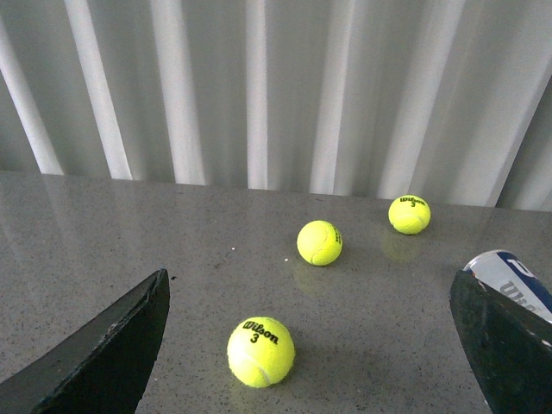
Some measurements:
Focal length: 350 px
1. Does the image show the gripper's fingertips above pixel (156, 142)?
No
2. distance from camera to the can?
359 millimeters
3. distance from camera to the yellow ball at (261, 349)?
321 millimeters
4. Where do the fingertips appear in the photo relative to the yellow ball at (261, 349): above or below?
Above
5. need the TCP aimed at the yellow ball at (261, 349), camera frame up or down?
Down
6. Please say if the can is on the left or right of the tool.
Right
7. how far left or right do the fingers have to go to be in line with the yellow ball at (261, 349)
22 millimeters to the left
